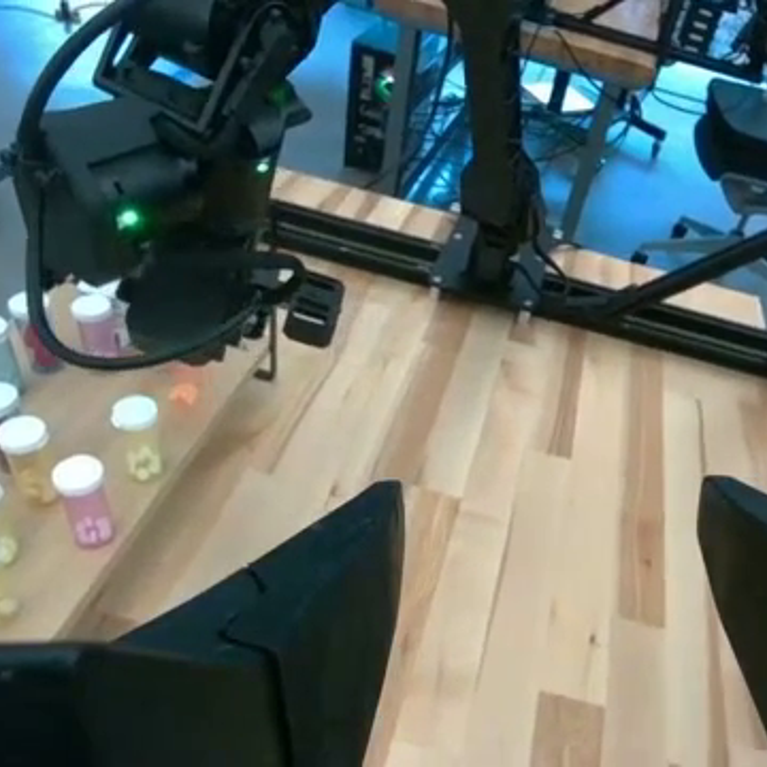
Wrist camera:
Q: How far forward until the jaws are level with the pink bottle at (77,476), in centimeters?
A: 26.3 cm.
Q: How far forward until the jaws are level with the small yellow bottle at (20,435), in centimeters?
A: 28.2 cm.
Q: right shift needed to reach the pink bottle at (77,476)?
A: No.
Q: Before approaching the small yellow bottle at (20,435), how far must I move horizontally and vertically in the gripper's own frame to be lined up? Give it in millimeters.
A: Left: 294 mm, then down: 111 mm.
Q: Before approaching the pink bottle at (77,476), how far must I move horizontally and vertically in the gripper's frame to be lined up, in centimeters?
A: Left: 25.1 cm, then down: 12.9 cm.
